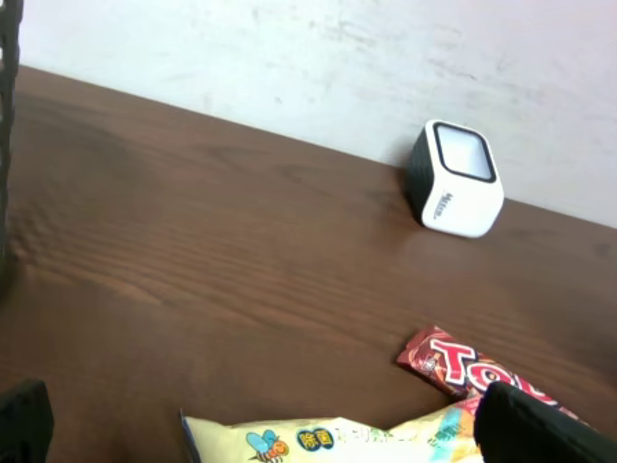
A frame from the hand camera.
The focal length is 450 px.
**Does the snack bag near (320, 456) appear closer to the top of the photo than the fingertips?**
no

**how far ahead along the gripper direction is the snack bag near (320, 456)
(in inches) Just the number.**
2.8

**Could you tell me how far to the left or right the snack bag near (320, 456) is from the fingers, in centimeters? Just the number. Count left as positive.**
-2.8

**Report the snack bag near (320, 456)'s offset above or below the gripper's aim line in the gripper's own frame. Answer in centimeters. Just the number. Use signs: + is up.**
-10.3

